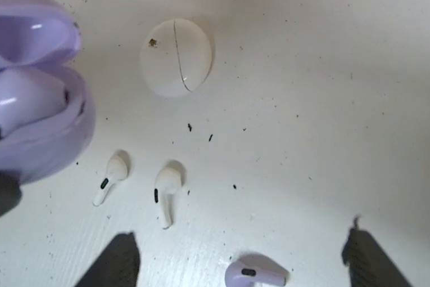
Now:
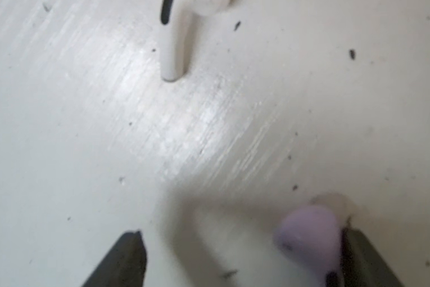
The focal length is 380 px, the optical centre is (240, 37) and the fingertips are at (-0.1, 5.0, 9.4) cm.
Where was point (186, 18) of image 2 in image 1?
[166, 197]
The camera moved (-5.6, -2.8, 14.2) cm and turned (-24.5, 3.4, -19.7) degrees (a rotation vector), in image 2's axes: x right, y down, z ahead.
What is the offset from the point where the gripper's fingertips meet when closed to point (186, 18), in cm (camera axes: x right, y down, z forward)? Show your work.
Same point in image 1: (166, 197)
Lens distortion: small
With the camera's turn undone = (166, 197) rotated by (24.5, -3.4, 19.7) degrees = (128, -6)
Disparity in x = 128 − 186 = -58 px
Pixels from centre = 128 − 240 = -112 px
Depth = (focal length × move right − pixels from centre × move ahead) ÷ disparity = (380 × (-5.6) − (-112) × 14.2) ÷ (-58) = (-2128 − (-1590.4)) ÷ (-58) = -537.6 ÷ (-58) = 9.3 cm
Right of the camera = (x − centre x) × depth ÷ focal length = (186 − 240) × 9.3 ÷ 380 = -1.3 cm
Down from the camera = (y − centre y) × depth ÷ focal length = (18 − 37) × 9.3 ÷ 380 = -0.5 cm
From the fingertips = (right, down, depth) − fingertips = (-1.3, -0.5, 9.3) − (-0.1, 5.0, 9.4) = (-1.2, -5.5, -0.1) cm
Between the fingers? no
